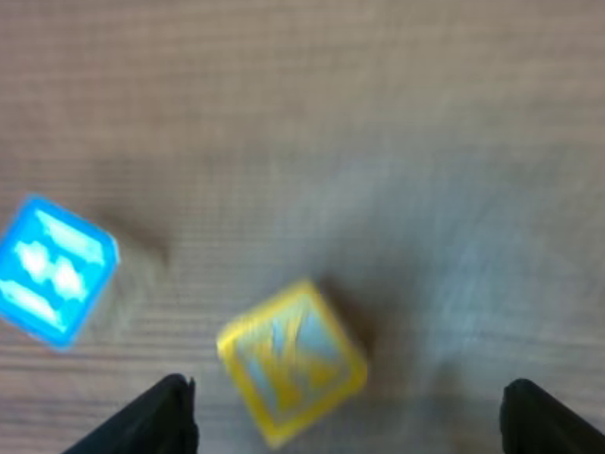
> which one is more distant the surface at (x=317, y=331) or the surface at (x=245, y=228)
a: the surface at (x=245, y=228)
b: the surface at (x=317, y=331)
a
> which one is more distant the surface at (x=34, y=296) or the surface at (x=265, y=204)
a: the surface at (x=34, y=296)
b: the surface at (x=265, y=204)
b
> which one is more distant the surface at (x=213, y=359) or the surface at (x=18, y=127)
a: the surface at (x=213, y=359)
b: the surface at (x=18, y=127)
b
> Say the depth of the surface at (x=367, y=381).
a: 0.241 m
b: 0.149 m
b
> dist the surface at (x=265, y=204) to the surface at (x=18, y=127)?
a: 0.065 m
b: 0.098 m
b
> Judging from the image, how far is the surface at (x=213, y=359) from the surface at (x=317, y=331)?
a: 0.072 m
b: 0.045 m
b
